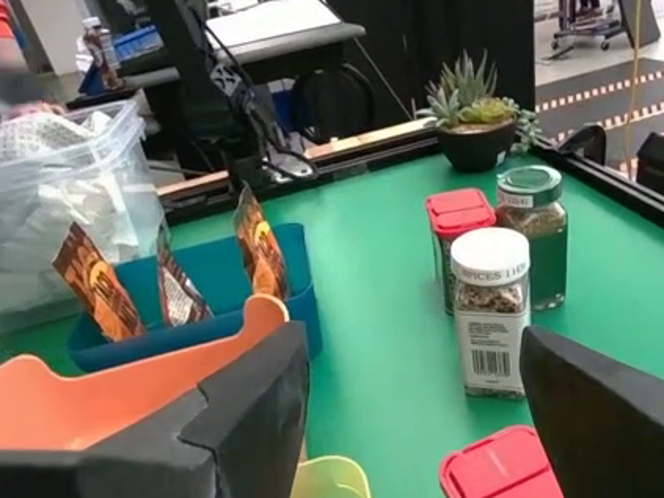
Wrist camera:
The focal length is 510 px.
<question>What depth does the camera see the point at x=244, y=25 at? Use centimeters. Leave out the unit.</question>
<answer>118.3</answer>
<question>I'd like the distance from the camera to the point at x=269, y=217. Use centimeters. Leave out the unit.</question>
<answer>67.6</answer>
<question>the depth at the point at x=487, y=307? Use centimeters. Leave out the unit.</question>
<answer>28.9</answer>
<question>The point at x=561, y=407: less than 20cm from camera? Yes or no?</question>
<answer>Yes.</answer>
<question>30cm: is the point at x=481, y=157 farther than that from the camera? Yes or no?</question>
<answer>Yes.</answer>
